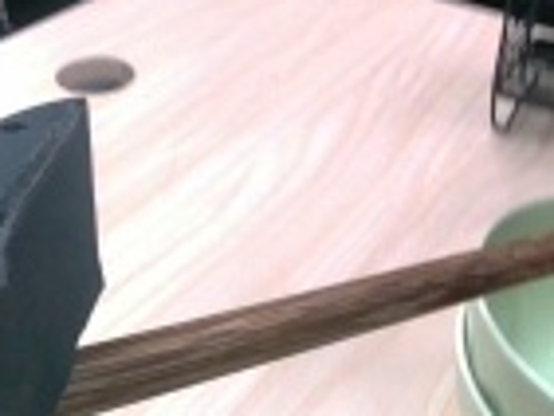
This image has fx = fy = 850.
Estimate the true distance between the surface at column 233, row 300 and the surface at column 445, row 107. ~213mm.
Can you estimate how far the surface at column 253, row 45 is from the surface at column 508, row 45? ~177mm.
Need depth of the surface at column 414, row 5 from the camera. ~645mm.
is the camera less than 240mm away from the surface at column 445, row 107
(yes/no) No.
